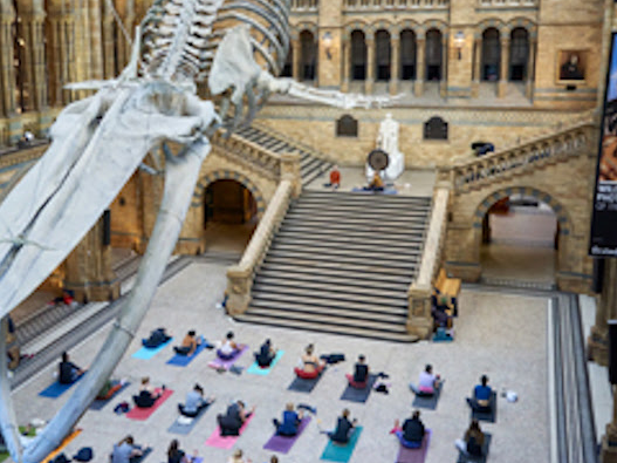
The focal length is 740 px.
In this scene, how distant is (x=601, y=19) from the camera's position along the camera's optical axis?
999 inches

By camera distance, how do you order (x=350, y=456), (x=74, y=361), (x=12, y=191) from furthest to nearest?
(x=74, y=361) → (x=350, y=456) → (x=12, y=191)

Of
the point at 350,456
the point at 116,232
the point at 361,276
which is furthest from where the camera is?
the point at 116,232

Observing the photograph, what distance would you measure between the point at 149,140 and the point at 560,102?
2189 centimetres

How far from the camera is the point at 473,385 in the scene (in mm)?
15997

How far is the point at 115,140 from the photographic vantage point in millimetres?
7149

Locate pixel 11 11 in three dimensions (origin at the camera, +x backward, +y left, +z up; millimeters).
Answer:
(-17158, 7034, 5207)

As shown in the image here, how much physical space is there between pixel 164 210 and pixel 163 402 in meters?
8.68

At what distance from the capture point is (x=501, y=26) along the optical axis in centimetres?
2648

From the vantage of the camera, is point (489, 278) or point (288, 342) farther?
point (489, 278)

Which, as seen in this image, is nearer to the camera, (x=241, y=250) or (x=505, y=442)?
(x=505, y=442)

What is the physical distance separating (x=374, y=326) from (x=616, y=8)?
31.9ft

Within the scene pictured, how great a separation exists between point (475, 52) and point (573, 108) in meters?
3.98

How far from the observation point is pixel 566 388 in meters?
15.9

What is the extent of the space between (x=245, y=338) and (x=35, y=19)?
9.50 m

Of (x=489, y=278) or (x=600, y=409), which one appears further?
(x=489, y=278)

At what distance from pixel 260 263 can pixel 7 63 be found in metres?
8.46

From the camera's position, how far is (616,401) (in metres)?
12.9

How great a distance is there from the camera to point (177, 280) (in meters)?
22.4

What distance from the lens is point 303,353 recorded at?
1748 centimetres

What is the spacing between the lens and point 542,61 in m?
26.2

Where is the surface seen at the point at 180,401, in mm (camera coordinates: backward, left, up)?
(-15070, 2611, -3471)

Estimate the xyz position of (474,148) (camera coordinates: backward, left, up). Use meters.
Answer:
(-26.90, -6.01, 3.01)
